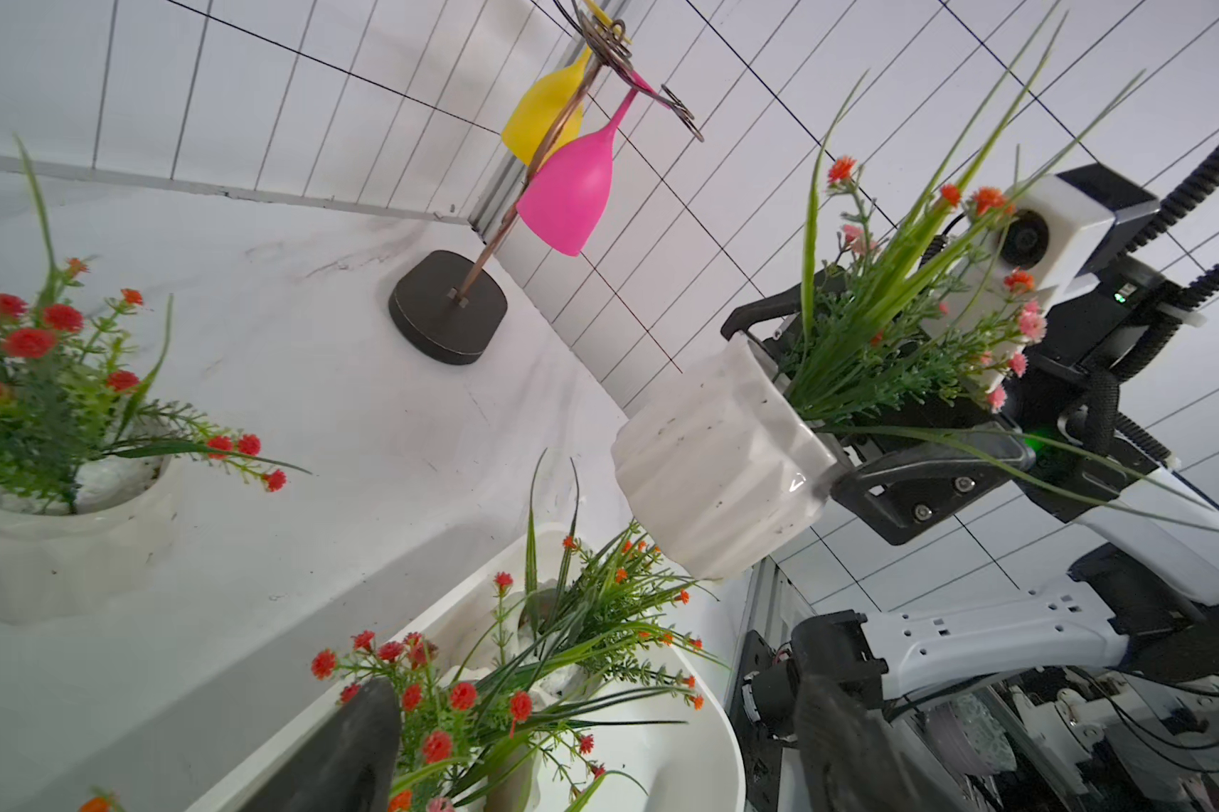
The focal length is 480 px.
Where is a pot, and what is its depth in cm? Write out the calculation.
Location: (727, 472)
Endpoints: (639, 522), (796, 414)
Size in the image = √((796 - 639)² + (522 - 414)²) = 191 px
Physical size ≈ 8.1 cm
Depth = focal length × physical size / size in the image = 480 × 8.1 / 191 = 20.4 cm
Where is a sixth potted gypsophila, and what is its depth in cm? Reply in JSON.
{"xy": [35, 442], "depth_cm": 16.0}
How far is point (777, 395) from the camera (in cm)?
19.5
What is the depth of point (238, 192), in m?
0.502
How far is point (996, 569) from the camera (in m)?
0.682
